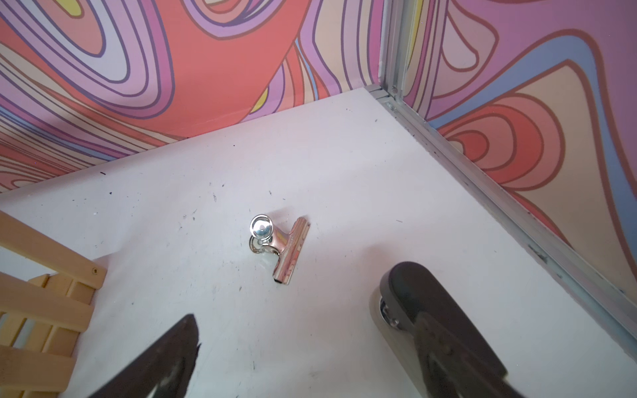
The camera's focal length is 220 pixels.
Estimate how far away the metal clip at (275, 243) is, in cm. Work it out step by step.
Actual size ≈ 4.9 cm
Endpoints: (251, 235), (299, 252)
Apparent size = √((299 − 251)² + (252 − 235)²) = 51 px
Distance from the camera = focal length × actual size ÷ apparent size = 220 × 4.9 ÷ 51 = 21.1 cm
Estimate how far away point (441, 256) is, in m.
0.202
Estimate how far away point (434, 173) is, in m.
0.264
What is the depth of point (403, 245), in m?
0.214
